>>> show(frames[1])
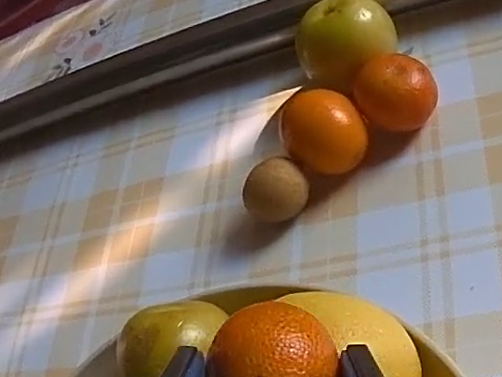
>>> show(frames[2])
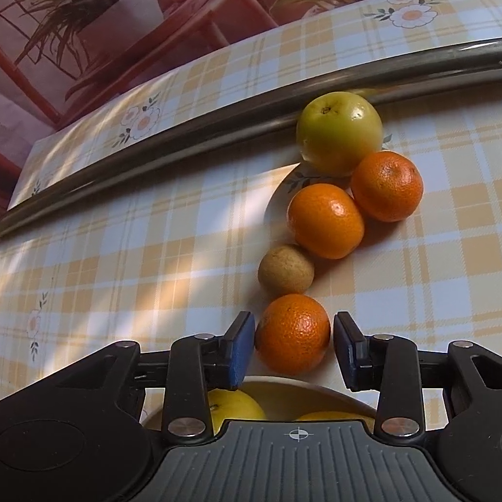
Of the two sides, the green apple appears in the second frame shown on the right.
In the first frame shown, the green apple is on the right.
